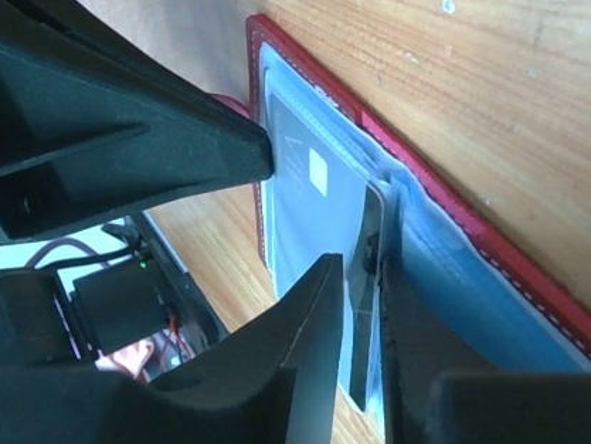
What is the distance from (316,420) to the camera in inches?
4.05

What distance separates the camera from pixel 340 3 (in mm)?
134

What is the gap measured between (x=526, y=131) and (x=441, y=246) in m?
0.036

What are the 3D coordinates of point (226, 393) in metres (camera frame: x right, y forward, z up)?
(-0.007, 0.070, -0.019)

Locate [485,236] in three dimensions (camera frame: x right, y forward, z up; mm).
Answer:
(37, 115, -3)

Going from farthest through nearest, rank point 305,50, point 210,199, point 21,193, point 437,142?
point 210,199, point 21,193, point 305,50, point 437,142

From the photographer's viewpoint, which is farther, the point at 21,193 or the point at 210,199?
the point at 210,199

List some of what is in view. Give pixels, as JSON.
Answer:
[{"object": "thin dark card", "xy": [366, 321]}]

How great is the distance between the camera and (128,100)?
172 mm

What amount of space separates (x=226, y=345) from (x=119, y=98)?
0.336 ft

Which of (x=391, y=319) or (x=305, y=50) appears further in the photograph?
(x=305, y=50)

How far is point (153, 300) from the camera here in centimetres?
47.4

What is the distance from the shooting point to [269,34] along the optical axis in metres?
0.168

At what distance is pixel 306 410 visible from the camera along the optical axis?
8.9 centimetres

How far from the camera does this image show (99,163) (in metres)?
0.187

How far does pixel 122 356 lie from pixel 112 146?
355 millimetres

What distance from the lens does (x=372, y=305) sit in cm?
15.7

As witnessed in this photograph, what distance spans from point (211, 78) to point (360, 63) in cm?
11.2
